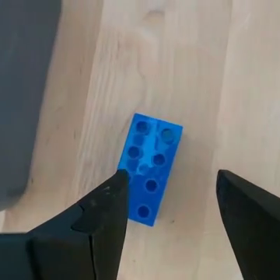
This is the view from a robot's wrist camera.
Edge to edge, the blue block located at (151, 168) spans 3.1 cm.
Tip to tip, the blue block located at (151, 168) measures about 6.2 cm.
